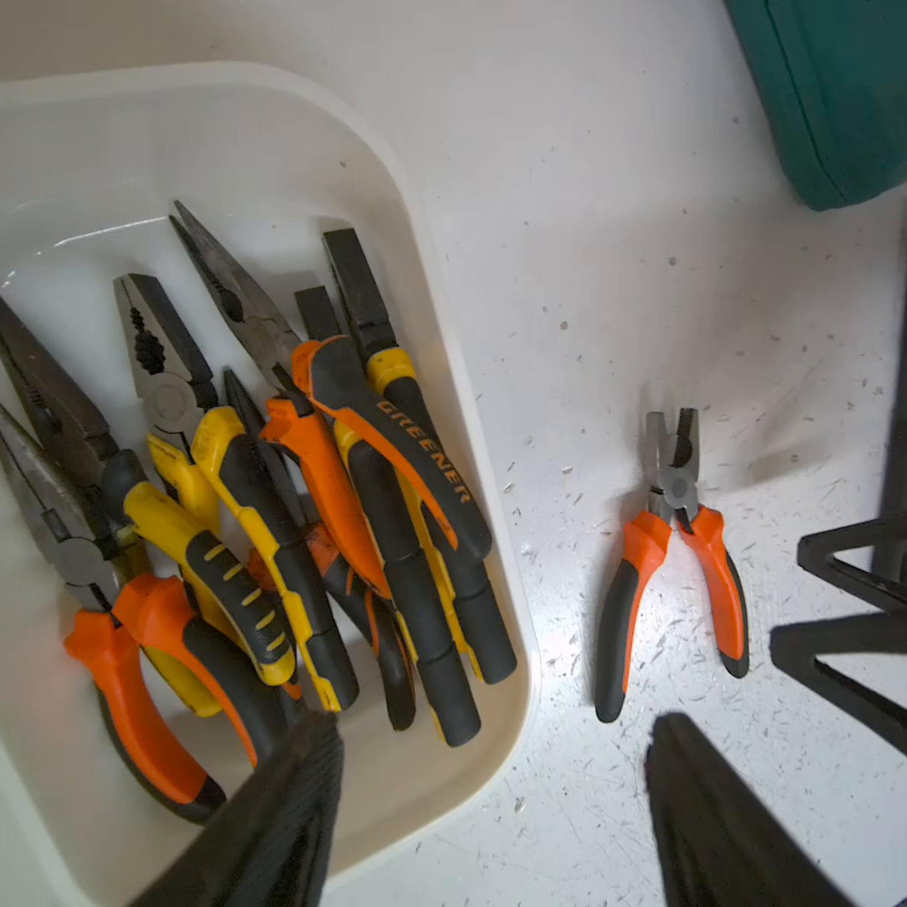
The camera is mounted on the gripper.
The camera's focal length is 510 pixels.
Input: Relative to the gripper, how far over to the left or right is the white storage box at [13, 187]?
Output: left 6.2 inches
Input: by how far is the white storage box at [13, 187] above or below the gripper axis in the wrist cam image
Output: up 3.4 inches
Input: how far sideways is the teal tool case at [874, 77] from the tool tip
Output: right 6.8 inches
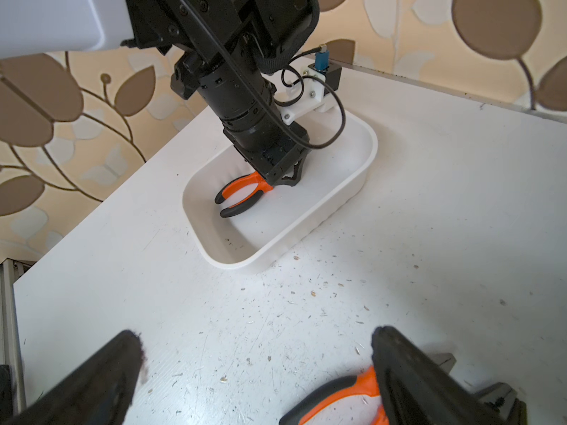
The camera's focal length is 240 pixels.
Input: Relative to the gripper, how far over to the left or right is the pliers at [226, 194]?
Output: left 1.7 inches
